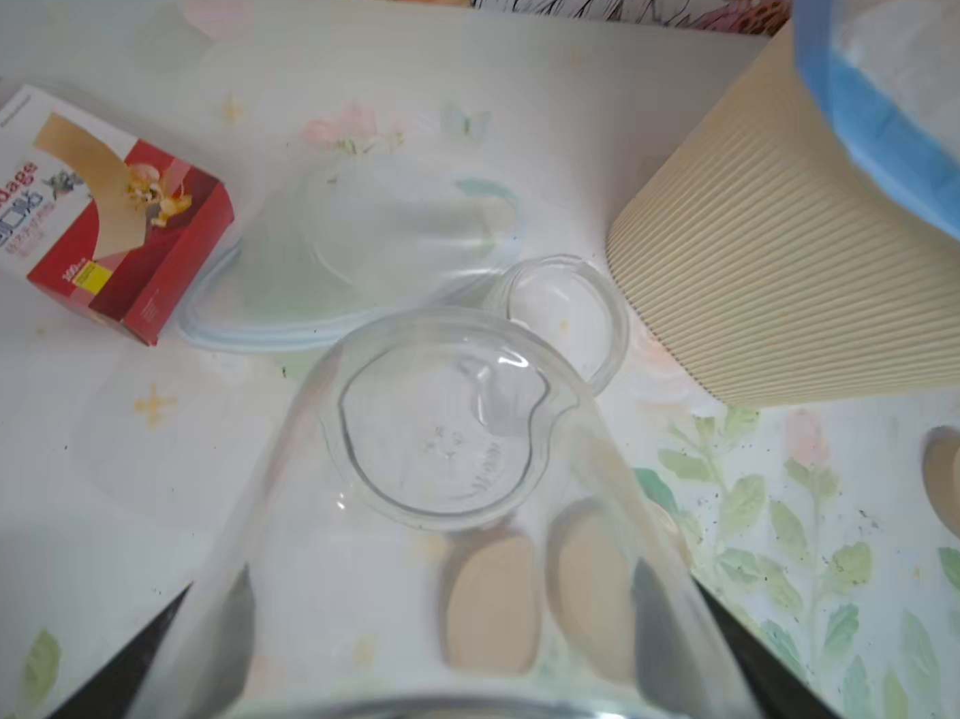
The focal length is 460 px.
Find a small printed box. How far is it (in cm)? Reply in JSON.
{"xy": [36, 187], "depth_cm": 26.7}
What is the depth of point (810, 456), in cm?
38.3
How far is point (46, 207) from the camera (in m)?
0.264
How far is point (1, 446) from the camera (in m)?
0.262
